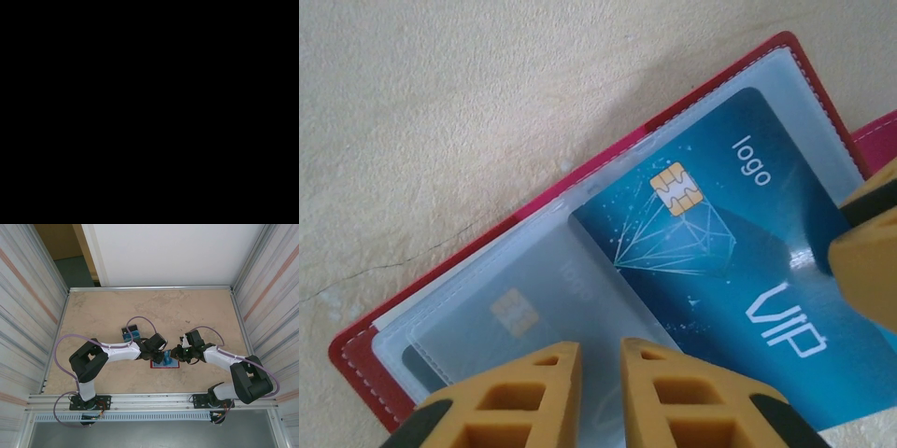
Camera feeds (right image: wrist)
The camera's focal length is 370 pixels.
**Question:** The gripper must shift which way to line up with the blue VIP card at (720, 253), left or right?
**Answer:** right

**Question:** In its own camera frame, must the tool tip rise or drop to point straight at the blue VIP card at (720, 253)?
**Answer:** up

